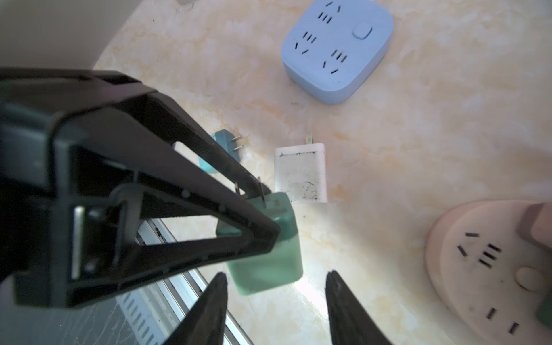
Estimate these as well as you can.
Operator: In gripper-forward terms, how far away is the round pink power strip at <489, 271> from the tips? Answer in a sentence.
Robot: To be level with the round pink power strip at <489, 271>, the gripper must still advance 36 millimeters.
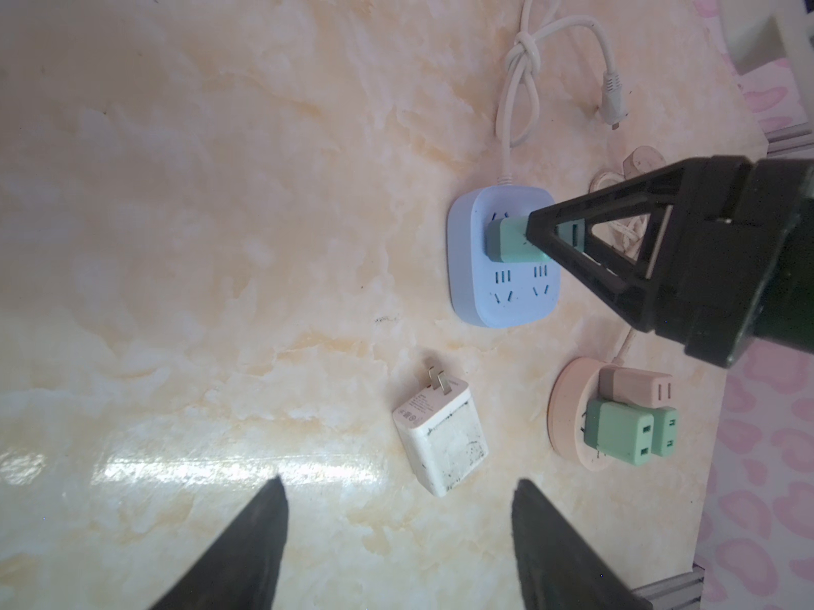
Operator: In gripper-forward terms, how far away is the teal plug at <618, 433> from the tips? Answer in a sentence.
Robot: To be level with the teal plug at <618, 433>, the gripper must still advance 151 millimeters.
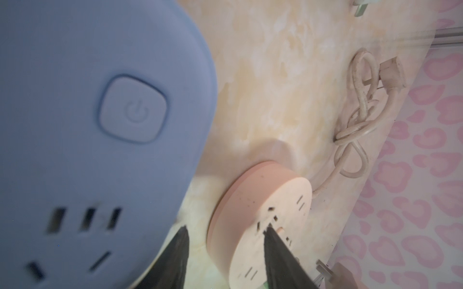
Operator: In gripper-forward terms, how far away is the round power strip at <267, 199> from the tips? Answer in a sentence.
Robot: To be level with the round power strip at <267, 199>, the gripper must still advance 14 millimeters.
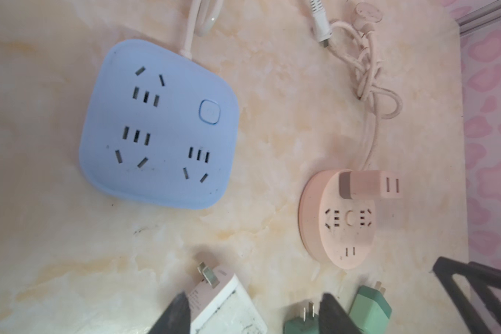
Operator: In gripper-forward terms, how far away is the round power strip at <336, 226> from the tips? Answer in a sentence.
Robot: To be level with the round power strip at <336, 226>, the gripper must still advance 138 millimeters.
